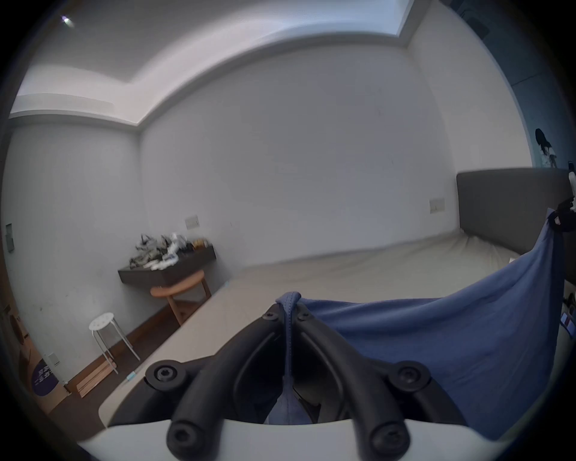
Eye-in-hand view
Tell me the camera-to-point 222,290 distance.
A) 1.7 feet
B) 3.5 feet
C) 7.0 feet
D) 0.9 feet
B)
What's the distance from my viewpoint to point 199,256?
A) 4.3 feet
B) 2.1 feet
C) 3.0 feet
A)
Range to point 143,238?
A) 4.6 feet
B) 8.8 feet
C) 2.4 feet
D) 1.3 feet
A)
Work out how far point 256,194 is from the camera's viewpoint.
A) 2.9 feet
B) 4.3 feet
B)
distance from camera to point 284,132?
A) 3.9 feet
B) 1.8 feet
A)
